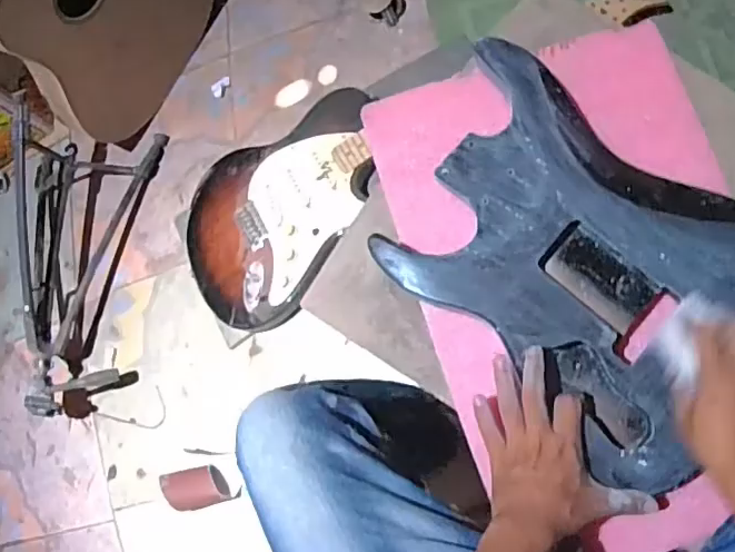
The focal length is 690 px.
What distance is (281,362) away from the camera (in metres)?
1.153

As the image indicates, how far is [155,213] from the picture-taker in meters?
1.259

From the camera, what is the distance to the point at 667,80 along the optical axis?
0.657 metres

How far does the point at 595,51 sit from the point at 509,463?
43.8 cm

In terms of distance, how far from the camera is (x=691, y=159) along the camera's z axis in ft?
2.059

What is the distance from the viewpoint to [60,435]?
122.4 cm

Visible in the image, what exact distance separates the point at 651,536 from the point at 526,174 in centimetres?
38.3

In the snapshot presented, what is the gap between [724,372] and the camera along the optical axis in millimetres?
477

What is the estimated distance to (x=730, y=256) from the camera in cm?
56.0

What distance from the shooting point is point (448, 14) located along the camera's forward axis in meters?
1.194

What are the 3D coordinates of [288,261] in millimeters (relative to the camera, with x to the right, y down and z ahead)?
(-129, -26, 1101)

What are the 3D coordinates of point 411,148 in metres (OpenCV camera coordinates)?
(0.042, -0.132, 0.702)

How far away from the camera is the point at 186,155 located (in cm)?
126.6

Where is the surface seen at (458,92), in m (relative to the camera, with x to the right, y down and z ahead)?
(0.089, -0.195, 0.706)
